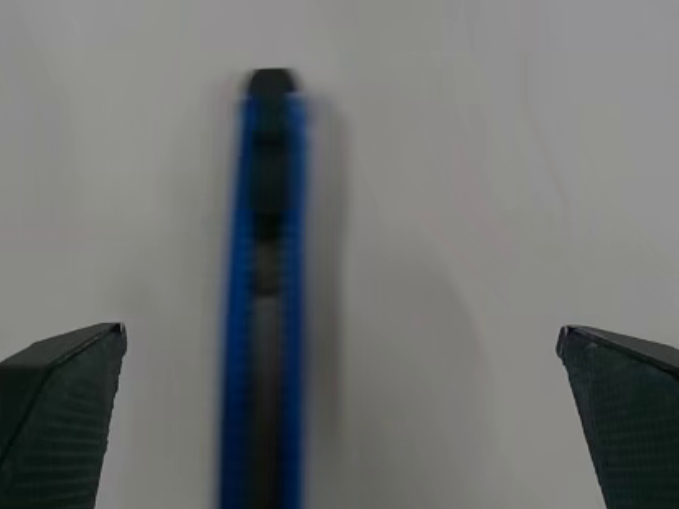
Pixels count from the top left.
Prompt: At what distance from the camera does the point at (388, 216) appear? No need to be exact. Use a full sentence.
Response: The point at (388, 216) appears at a camera distance of 14 centimetres.

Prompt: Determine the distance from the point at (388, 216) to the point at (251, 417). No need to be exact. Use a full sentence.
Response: A straight line from the point at (388, 216) to the point at (251, 417) would be 5 centimetres long.

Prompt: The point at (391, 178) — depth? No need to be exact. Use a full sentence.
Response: In this image, the depth of the point at (391, 178) is roughly 15 centimetres.

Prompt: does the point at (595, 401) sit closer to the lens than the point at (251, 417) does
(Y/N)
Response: Y.

